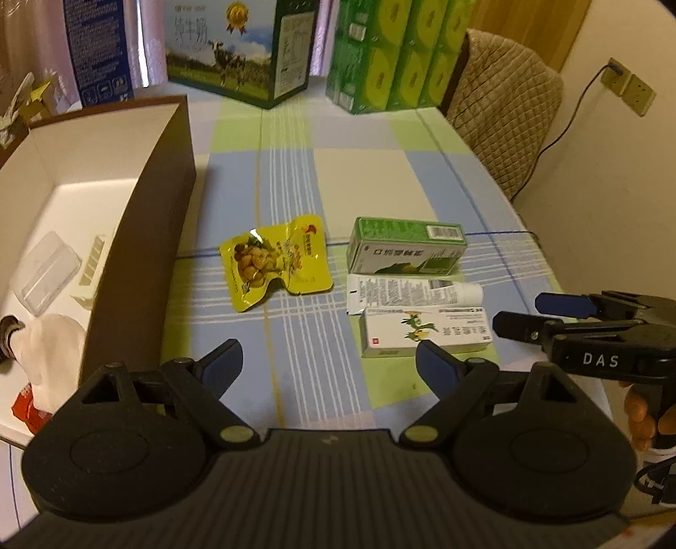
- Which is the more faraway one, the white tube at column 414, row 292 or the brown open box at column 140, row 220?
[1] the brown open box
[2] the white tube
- 2
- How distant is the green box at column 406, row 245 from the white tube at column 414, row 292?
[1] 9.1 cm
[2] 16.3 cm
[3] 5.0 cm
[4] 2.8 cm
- 3
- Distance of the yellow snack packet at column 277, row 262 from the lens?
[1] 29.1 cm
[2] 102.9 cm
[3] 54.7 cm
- 1
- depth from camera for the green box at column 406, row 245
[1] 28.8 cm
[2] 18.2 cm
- 1
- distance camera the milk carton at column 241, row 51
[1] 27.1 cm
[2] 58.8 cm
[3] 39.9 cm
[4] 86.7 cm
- 3
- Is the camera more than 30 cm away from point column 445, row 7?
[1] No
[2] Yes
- 2
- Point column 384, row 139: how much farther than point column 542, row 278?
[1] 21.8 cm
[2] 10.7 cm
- 2
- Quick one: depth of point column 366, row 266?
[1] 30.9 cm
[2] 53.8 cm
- 1
